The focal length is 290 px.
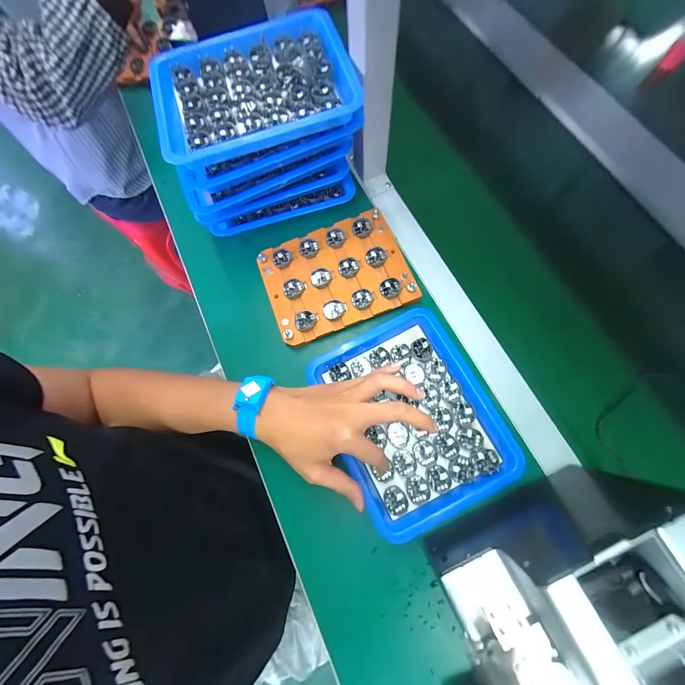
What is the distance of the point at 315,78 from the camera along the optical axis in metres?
0.33

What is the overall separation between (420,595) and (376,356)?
0.26 meters

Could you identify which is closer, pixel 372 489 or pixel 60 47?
pixel 372 489

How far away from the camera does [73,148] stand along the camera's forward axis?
633 millimetres

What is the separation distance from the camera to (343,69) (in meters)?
0.34

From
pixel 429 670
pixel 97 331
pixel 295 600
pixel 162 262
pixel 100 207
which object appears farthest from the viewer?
pixel 97 331

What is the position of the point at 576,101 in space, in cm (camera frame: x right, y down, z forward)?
(62.6, -64.3, 78.6)

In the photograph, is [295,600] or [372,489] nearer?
[372,489]

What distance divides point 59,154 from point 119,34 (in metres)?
0.38

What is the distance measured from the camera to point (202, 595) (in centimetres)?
23.3

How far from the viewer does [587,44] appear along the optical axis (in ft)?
3.34

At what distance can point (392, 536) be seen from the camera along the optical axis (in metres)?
0.30

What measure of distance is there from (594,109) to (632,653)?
45.26 inches

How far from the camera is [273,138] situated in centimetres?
30.4

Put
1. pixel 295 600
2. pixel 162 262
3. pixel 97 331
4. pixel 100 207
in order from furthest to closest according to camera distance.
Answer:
1. pixel 97 331
2. pixel 162 262
3. pixel 100 207
4. pixel 295 600

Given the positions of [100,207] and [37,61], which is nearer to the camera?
[37,61]

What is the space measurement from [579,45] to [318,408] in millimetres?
1554

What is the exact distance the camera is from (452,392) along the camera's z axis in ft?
1.14

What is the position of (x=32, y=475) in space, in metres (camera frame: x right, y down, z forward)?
(-0.187, 0.080, 0.177)

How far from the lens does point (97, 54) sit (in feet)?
1.46

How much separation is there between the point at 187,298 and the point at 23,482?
1434 mm

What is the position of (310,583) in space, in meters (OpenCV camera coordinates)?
(-0.036, 0.265, 0.323)

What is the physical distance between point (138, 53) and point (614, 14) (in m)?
1.42
